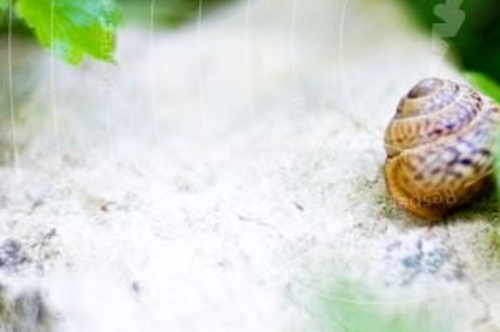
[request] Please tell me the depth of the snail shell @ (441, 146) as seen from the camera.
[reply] approximately 35.1 centimeters
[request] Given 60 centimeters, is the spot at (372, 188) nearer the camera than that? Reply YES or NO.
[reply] YES
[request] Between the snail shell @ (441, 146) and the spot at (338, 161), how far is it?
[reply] approximately 2.6 centimeters
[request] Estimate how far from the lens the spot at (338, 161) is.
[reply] approximately 36.7 centimeters
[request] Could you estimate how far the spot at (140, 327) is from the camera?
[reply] approximately 34.5 centimeters
